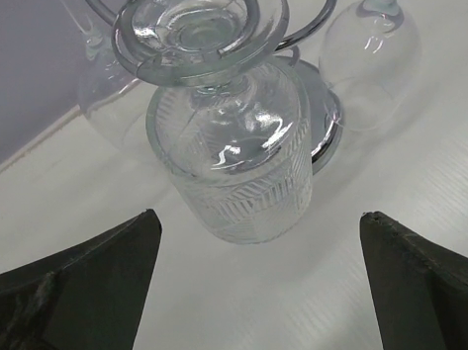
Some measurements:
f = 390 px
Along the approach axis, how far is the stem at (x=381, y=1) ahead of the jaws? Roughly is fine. 17 cm
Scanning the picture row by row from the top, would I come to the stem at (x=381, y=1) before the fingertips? Yes
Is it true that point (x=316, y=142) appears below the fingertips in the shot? No
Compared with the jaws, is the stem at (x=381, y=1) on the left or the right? Right
